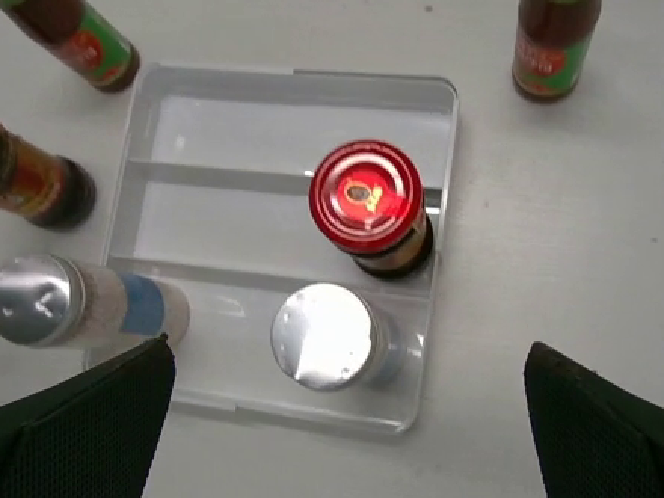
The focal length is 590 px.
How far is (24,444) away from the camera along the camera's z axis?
89 millimetres

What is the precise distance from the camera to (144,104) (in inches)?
20.50

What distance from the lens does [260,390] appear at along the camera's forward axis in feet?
1.557

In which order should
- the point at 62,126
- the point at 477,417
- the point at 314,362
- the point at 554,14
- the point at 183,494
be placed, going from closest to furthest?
the point at 314,362 < the point at 554,14 < the point at 477,417 < the point at 183,494 < the point at 62,126

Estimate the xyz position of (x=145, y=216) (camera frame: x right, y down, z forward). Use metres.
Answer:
(-0.161, -0.027, 0.528)

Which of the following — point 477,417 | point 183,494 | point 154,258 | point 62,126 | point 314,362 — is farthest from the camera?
point 62,126

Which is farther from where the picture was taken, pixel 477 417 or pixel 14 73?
pixel 14 73

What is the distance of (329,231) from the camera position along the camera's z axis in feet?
1.132

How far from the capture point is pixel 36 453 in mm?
92

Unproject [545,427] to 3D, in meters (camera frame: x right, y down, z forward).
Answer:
(0.048, 0.040, 0.128)

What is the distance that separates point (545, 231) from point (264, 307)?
0.759 feet

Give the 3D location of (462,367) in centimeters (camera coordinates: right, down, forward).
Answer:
(10.0, 9.1, 44.3)

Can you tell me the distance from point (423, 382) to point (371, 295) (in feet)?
0.259

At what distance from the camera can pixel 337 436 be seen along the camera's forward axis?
17.91 inches

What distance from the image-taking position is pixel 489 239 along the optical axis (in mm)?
459

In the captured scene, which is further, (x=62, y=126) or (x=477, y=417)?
(x=62, y=126)

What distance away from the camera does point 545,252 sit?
0.446m

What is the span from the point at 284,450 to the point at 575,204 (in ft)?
0.980

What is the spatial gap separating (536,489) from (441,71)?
340mm

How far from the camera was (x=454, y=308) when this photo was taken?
1.490ft

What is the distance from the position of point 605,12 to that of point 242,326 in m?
0.390

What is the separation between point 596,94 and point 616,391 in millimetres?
416

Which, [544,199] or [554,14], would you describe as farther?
[544,199]
